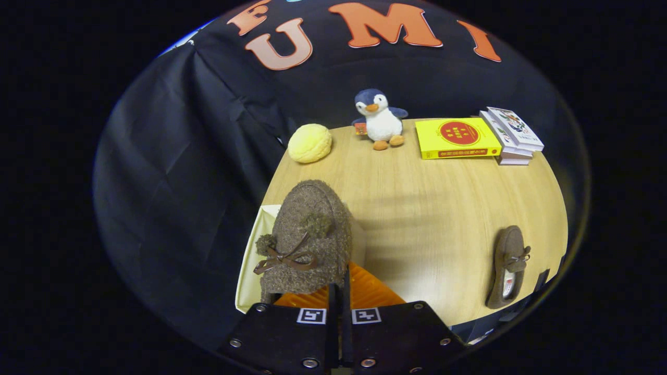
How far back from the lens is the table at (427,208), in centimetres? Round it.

39 cm

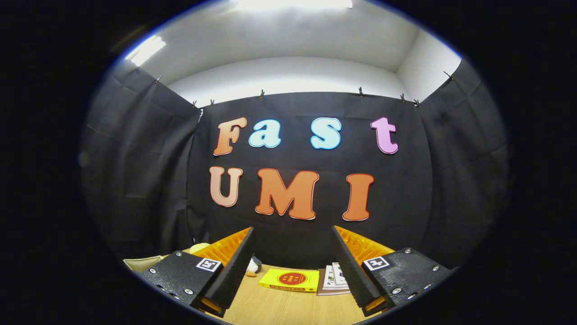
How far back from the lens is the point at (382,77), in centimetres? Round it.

112 cm

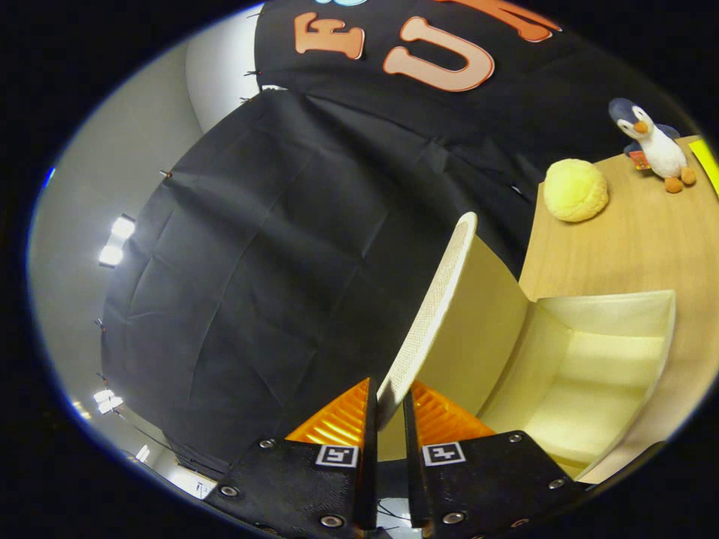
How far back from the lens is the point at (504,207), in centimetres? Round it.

87 cm

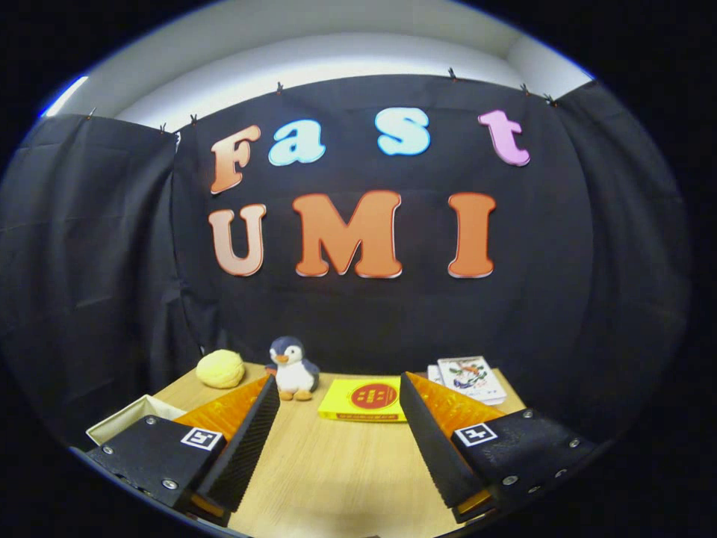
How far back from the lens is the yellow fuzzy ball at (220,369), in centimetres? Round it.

62 cm

